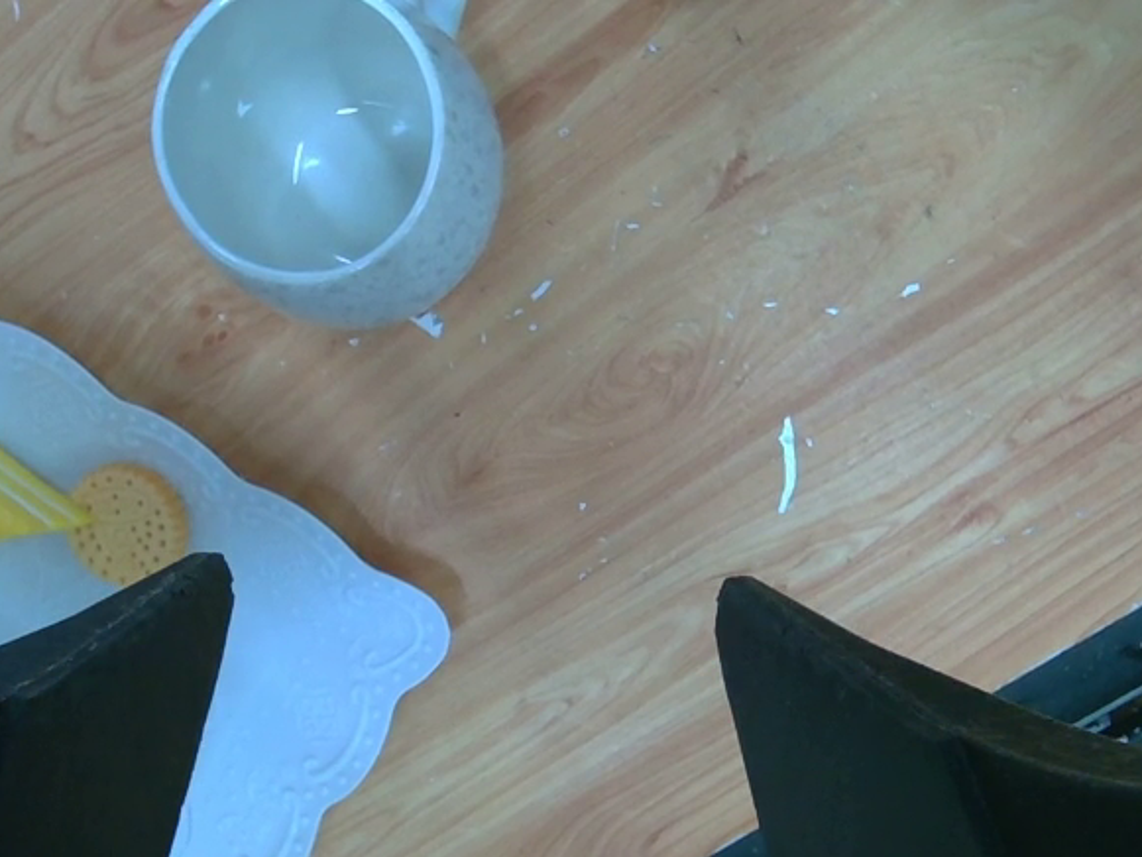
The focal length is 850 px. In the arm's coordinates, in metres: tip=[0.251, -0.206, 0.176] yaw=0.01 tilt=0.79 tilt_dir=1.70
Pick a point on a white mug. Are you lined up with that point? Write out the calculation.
White mug: at (329, 156)
Where the gripper would land if lowered straight down: (531, 493)
Error right in the picture ≈ -0.072 m
Error up in the picture ≈ 0.117 m
Picture right, in the arm's axes = (cos(yaw), sin(yaw)) = (cos(0.01), sin(0.01)) = (1.000, 0.010)
Picture up, in the arm's axes = (-sin(yaw), cos(yaw)) = (-0.010, 1.000)
Move = error right × picture right + error up × picture up = -0.072 × (1.000, 0.010) + 0.117 × (-0.010, 1.000) = (-0.073, 0.116) m
New position = tip + move = (0.251, -0.206) + (-0.073, 0.116) = (0.178, -0.090) m
Distance to move = √((-0.073)² + 0.116²) = 0.137 m
Lined up (within 0.02 m)? 0.137 ≥ 0.02, so no
